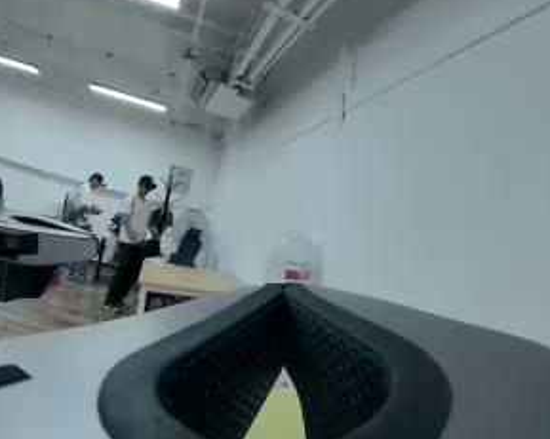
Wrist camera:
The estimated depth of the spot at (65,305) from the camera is 119.9 in.
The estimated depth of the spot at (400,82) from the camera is 50.0 in.
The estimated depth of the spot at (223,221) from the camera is 167.8 in.
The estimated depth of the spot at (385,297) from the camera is 49.0 in.
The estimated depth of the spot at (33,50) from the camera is 135.3 in.
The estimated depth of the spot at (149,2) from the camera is 94.6 in.
